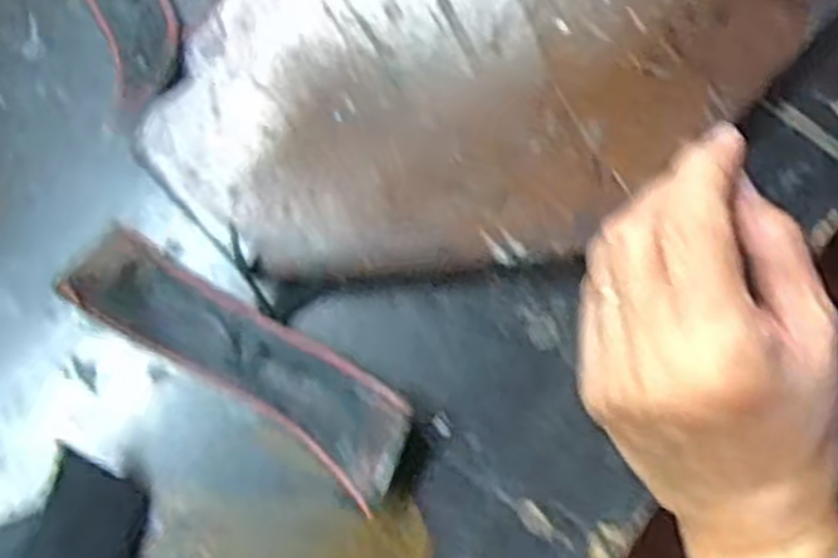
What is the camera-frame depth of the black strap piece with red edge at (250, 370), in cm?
32.0
